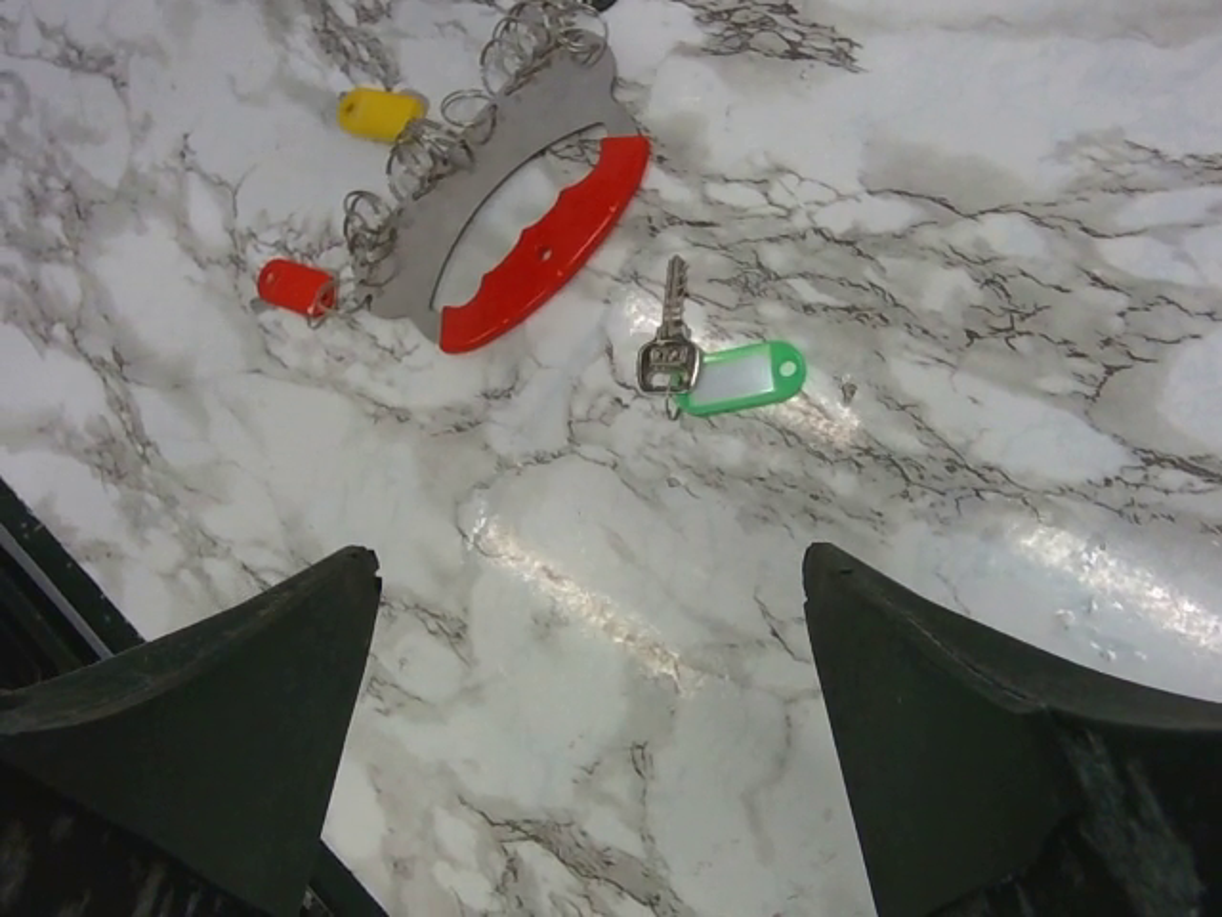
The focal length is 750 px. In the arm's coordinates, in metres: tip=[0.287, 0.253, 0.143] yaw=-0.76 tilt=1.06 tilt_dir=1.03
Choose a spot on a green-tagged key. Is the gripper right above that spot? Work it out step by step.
Green-tagged key: pixel (736, 375)
Where the gripper would land: (729, 565)
Offset right in the picture ≈ 0.006 m
Offset up in the picture ≈ 0.069 m
Picture right, in the arm's axes = (cos(yaw), sin(yaw)) = (cos(-0.76), sin(-0.76)) = (0.725, -0.689)
Picture up, in the arm's axes = (-sin(yaw), cos(yaw)) = (0.689, 0.725)
Move = offset right * picture right + offset up * picture up = 0.006 * (0.725, -0.689) + 0.069 * (0.689, 0.725) = (0.052, 0.046) m
Target = tip + move = (0.287, 0.253) + (0.052, 0.046) = (0.339, 0.299) m
Distance to move = sqrt(0.052^2 + 0.046^2) = 0.069 m
Lined up (within 0.02 m)? 0.069 >= 0.02, so no
